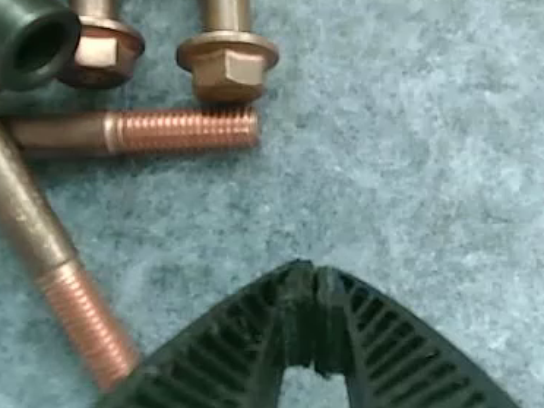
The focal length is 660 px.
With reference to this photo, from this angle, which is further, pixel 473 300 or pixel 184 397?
pixel 473 300

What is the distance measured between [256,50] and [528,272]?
0.236 ft

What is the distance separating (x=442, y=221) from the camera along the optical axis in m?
0.136

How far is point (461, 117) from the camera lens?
0.447ft

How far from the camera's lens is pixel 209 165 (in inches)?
5.64

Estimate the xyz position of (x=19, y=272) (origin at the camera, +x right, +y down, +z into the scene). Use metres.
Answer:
(-0.052, 0.014, 0.147)

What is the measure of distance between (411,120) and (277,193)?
0.033m

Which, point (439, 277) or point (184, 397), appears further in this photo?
point (439, 277)

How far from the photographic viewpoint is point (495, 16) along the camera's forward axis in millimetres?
137

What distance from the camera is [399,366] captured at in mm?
97

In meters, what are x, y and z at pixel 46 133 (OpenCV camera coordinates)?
(-0.045, -0.014, 0.138)

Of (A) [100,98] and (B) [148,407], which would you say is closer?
(B) [148,407]

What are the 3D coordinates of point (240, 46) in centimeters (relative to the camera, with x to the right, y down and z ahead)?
(-0.6, -3.1, 13.0)

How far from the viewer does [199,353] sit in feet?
0.331

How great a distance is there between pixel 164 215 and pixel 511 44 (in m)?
0.083

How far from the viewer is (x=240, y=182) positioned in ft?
0.466

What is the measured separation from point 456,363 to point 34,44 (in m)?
0.092

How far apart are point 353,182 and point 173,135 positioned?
0.125 ft

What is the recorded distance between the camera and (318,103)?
0.462ft

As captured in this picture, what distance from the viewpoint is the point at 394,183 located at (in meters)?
0.138

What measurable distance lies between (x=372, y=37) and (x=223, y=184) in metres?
0.045
